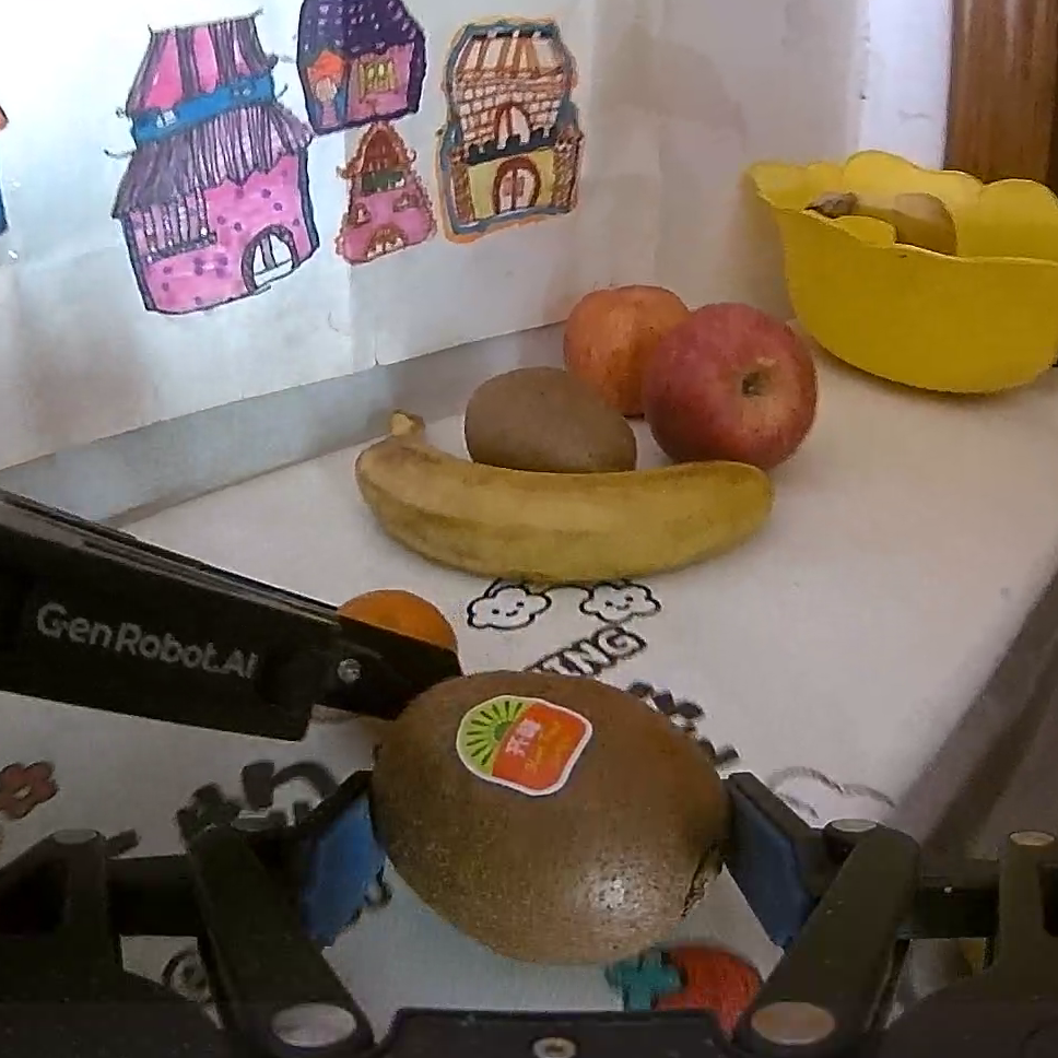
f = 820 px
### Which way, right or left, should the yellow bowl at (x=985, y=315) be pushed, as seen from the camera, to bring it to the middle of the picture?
left

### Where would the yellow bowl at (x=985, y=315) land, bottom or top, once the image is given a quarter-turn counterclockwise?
top

